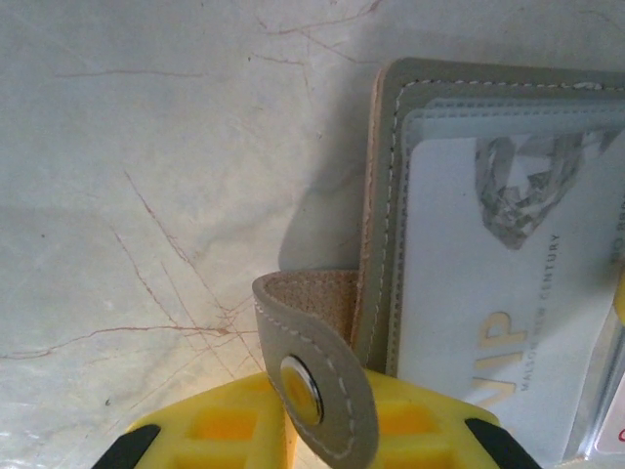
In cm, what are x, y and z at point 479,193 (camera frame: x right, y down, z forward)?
(3.4, -0.8, 7.5)

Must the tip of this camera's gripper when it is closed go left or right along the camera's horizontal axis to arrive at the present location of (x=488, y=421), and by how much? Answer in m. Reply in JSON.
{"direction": "right", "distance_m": 0.029}

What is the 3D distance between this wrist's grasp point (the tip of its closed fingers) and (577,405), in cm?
7.1

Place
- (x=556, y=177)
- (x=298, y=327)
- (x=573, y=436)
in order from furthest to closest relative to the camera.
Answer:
1. (x=573, y=436)
2. (x=556, y=177)
3. (x=298, y=327)

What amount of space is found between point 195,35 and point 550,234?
82 mm

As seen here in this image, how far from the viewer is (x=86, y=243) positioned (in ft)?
0.239

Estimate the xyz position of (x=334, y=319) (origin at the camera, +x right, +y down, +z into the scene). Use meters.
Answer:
(0.006, 0.018, 0.080)

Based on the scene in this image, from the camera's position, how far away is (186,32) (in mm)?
65

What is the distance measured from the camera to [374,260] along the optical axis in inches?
2.89

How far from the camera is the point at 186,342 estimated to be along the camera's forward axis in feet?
0.269

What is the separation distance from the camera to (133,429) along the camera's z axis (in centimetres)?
6.2

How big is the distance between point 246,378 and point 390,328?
3.1 centimetres

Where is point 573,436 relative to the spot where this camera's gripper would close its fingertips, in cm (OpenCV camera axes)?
(7.2, 2.0, 1.1)

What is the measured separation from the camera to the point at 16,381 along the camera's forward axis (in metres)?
0.079

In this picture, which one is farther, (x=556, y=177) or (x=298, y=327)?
(x=556, y=177)

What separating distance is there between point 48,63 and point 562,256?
0.108m

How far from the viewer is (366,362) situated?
8.0 cm

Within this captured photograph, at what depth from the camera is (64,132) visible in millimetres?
67

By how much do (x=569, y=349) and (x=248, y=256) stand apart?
8.2 cm

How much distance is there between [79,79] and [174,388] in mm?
64

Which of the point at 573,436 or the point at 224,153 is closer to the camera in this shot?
the point at 224,153

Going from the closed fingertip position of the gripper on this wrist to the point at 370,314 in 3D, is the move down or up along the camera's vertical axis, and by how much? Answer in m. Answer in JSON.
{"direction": "up", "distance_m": 0.020}

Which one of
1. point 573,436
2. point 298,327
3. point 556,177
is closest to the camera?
point 298,327

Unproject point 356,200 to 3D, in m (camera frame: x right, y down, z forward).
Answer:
(0.010, -0.007, 0.078)

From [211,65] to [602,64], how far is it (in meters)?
0.078

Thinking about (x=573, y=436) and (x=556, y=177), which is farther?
(x=573, y=436)

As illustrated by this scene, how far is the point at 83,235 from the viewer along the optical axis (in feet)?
0.237
